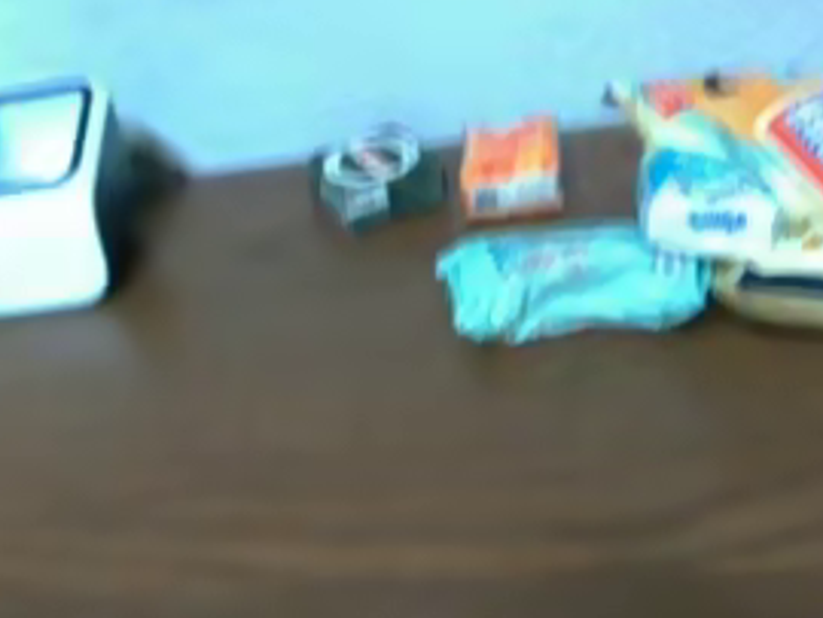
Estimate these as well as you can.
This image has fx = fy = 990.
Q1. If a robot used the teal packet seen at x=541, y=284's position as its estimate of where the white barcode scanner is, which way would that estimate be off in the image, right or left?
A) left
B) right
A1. B

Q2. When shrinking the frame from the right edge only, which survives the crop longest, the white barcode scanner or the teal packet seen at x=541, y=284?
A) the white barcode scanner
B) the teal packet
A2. A

